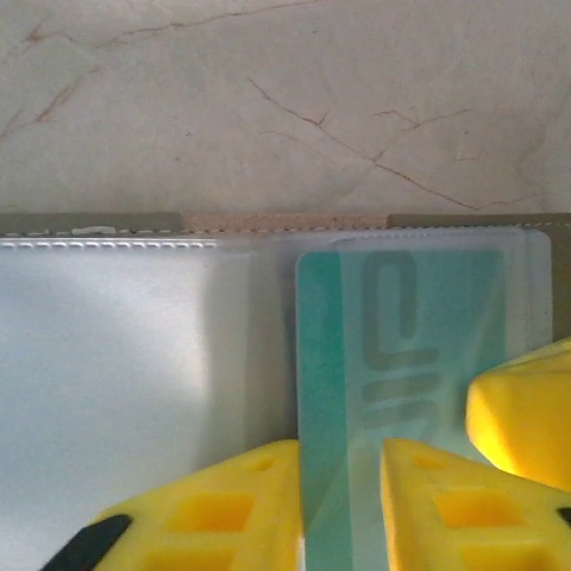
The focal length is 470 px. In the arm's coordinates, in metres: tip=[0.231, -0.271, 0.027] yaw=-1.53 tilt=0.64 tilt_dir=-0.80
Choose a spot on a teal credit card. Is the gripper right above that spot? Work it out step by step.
Teal credit card: pixel (399, 327)
Going straight down, the gripper lands at: (342, 463)
Offset right in the picture ≈ 0.012 m
Offset up in the picture ≈ 0.028 m
Picture right, in the arm's axes = (cos(yaw), sin(yaw)) = (cos(-1.53), sin(-1.53)) = (0.041, -0.999)
Picture up, in the arm's axes = (-sin(yaw), cos(yaw)) = (0.999, 0.041)
Move = offset right × picture right + offset up × picture up = 0.012 × (0.041, -0.999) + 0.028 × (0.999, 0.041) = (0.028, -0.011) m
New position = tip + move = (0.231, -0.271) + (0.028, -0.011) = (0.259, -0.282) m
Distance to move = √(0.028² + (-0.011)²) = 0.030 m
Lined up (within 0.02 m)? 0.030 ≥ 0.02, so no
